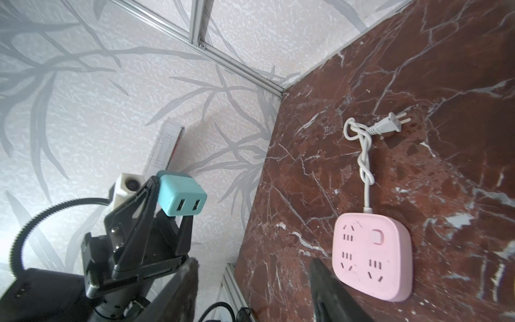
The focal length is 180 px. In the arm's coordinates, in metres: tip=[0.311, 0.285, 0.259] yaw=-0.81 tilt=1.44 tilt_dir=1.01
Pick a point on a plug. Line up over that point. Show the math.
Plug: pixel (389, 124)
Where the gripper would land: (476, 311)
Offset right in the picture ≈ 0.058 m (measured in the arm's xy plane; from this camera angle, the point appears left of the landing spot)
Offset up in the picture ≈ 0.210 m
Picture right, in the arm's axes = (cos(yaw), sin(yaw)) = (cos(-0.81), sin(-0.81)) = (0.689, -0.724)
Picture up, in the arm's axes = (-sin(yaw), cos(yaw)) = (0.724, 0.689)
Move = offset right × picture right + offset up × picture up = 0.058 × (0.689, -0.724) + 0.210 × (0.724, 0.689) = (0.192, 0.103) m
Goal = tip + move = (0.311, 0.285) + (0.192, 0.103) = (0.503, 0.388) m
Length of the move = √(0.192² + 0.103²) = 0.218 m
Lined up before the move (within 0.02 m)? 0.218 ≥ 0.02, so no
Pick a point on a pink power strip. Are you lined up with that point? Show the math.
Pink power strip: pixel (372, 257)
Where the gripper would land: (476, 311)
Offset right in the picture ≈ -0.057 m
Offset up in the picture ≈ 0.061 m
Picture right, in the arm's axes = (cos(yaw), sin(yaw)) = (cos(-0.81), sin(-0.81)) = (0.689, -0.724)
Picture up, in the arm's axes = (-sin(yaw), cos(yaw)) = (0.724, 0.689)
Move = offset right × picture right + offset up × picture up = -0.057 × (0.689, -0.724) + 0.061 × (0.724, 0.689) = (0.005, 0.083) m
Goal = tip + move = (0.311, 0.285) + (0.005, 0.083) = (0.316, 0.368) m
Length of the move = √(0.005² + 0.083²) = 0.083 m
Lined up (within 0.02 m)? 0.083 ≥ 0.02, so no
